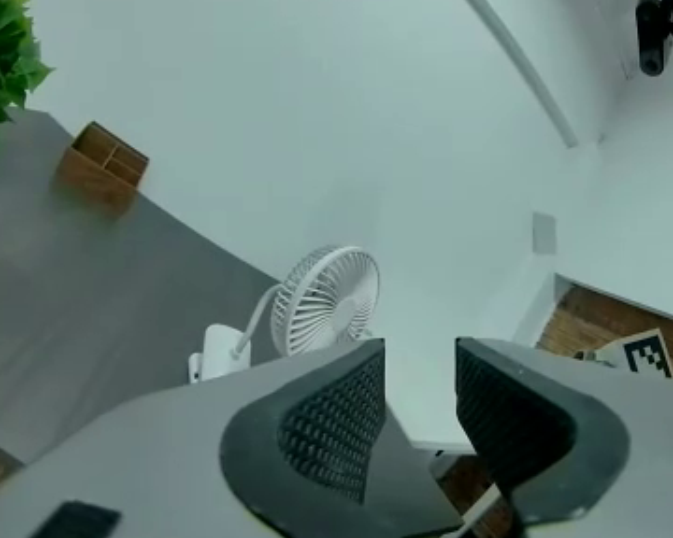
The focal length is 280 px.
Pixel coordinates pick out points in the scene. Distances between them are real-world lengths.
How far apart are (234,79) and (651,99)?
2267 mm

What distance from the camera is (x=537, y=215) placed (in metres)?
1.20

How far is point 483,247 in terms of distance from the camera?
1.19m

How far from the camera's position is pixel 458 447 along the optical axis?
63.8 centimetres

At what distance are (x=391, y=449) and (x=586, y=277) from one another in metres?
1.23

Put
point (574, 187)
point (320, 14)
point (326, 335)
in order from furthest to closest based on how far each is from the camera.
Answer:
1. point (574, 187)
2. point (320, 14)
3. point (326, 335)

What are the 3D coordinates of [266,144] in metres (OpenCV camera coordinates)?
(-0.237, -0.381, 0.863)

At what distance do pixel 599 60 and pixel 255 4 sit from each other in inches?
75.12

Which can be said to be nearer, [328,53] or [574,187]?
[328,53]

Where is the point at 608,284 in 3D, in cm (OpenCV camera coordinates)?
(120.4, 14.3, 92.9)

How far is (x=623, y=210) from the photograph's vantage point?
0.93m

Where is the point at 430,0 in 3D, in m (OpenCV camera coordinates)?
(0.302, -1.031, 0.747)

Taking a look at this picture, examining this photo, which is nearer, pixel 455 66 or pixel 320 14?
pixel 320 14

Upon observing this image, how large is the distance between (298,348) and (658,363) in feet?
1.14

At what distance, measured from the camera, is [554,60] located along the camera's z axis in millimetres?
875

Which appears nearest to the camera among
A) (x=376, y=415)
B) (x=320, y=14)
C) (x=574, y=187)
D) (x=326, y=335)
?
(x=376, y=415)

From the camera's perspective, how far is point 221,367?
39.8 centimetres

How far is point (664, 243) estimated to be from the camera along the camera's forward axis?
2.372 feet

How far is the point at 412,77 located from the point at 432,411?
44.64 inches

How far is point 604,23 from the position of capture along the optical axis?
2.666 ft

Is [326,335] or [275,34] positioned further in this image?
[275,34]

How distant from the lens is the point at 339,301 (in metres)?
0.31

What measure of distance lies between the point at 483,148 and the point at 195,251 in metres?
1.13
